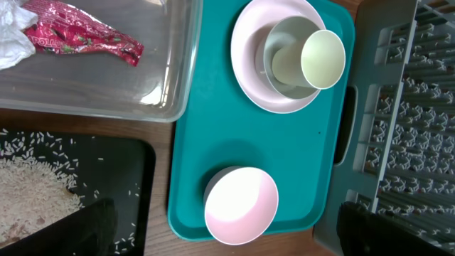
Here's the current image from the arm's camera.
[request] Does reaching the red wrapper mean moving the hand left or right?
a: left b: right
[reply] a: left
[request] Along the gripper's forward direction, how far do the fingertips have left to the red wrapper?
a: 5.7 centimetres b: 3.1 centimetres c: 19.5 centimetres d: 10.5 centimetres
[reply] c: 19.5 centimetres
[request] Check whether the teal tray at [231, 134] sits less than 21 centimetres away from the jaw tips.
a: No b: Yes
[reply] a: No
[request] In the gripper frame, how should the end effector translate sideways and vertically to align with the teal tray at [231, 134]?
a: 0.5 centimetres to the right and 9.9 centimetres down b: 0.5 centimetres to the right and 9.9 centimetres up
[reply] a: 0.5 centimetres to the right and 9.9 centimetres down
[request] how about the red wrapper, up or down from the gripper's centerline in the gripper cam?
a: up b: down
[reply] a: up
